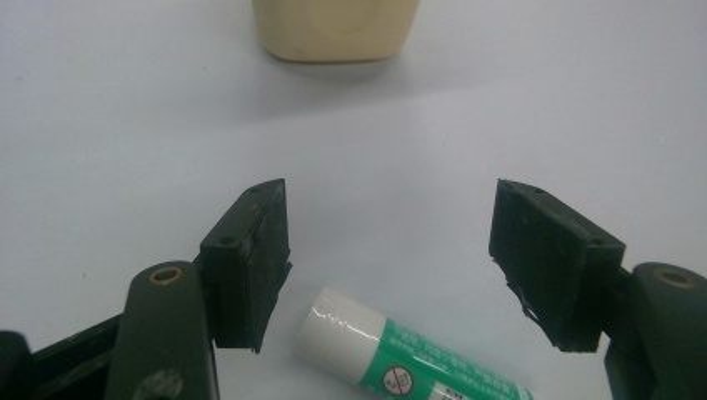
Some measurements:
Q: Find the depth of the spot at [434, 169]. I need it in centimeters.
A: 18.2
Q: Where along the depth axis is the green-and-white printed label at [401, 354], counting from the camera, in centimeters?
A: 12.0
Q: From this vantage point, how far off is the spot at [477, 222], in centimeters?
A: 17.2
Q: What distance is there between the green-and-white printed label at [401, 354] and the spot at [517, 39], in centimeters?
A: 21.0
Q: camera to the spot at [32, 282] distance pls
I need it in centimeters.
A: 13.9
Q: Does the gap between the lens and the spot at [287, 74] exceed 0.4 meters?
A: No
